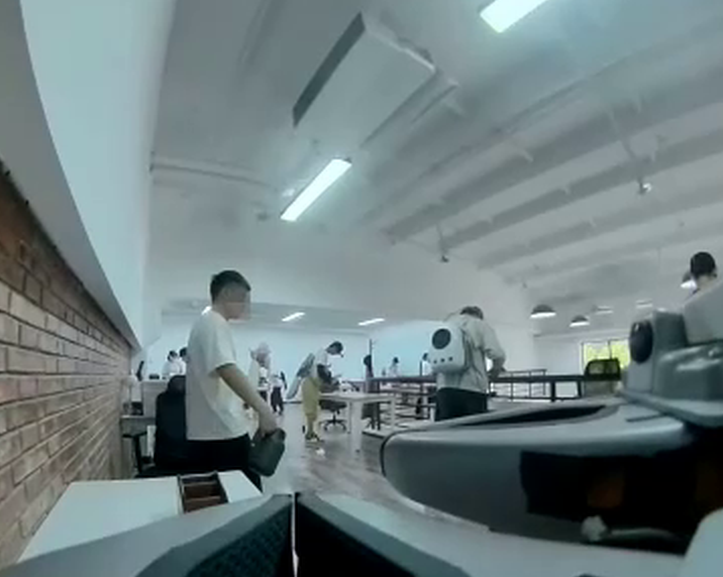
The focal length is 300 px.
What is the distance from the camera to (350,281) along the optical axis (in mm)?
4463

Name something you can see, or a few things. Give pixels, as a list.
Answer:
- person [227,378]

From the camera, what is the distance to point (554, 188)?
3.971 m

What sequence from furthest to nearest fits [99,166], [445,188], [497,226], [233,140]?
1. [497,226]
2. [445,188]
3. [233,140]
4. [99,166]

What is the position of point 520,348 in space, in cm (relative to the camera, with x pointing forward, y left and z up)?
(536.0, -290.0, -97.8)

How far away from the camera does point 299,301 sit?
4.033 meters

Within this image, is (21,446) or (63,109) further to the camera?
(21,446)

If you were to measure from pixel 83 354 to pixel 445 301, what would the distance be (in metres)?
5.027

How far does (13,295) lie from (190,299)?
3165mm

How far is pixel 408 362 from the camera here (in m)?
5.022

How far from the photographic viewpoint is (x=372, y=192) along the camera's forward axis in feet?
12.207

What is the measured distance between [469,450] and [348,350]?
16.395ft

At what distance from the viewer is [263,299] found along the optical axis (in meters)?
3.748

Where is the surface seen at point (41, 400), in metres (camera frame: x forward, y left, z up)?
(0.443, 0.760, -0.238)

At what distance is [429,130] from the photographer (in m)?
2.875

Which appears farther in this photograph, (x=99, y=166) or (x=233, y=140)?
(x=233, y=140)

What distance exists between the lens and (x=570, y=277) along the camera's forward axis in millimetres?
5649

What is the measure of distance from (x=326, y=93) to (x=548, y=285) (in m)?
5.668
